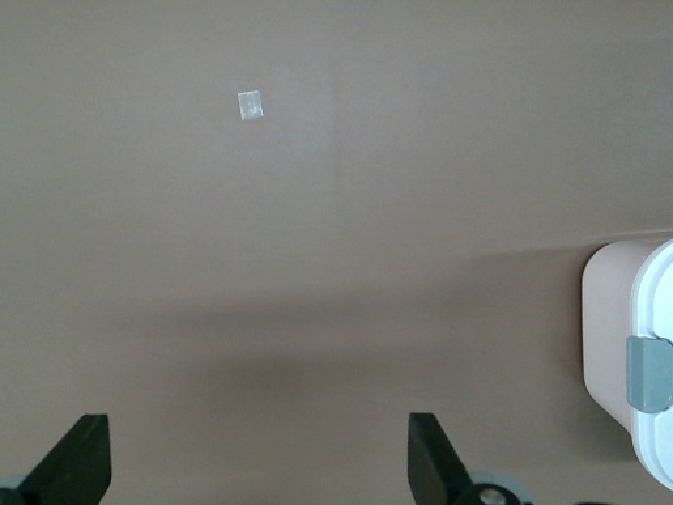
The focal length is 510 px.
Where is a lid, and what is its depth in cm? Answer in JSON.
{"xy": [667, 346], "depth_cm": 42.8}
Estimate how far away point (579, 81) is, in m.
0.550
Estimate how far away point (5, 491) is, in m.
0.108
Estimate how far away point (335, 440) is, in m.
0.590
